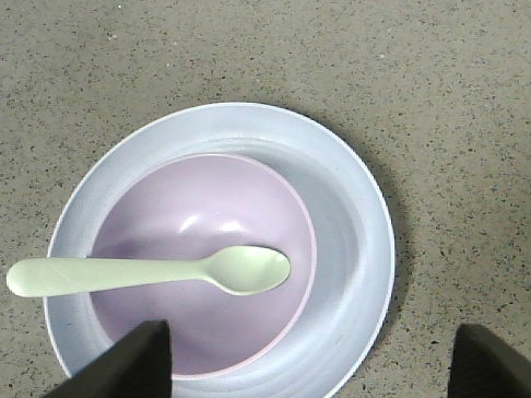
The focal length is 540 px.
Suppose you drive the end effector forward by 110 millimeters. Would you still come up short of the spoon near (243, 270)?
yes
What's the along-axis gap between the gripper tips and the purple bowl near (201, 205), in mm?
Approx. 236 millimeters.
how far sideways is the spoon near (243, 270) from the tool tip
Give it in mm.
It's 42 millimeters left.
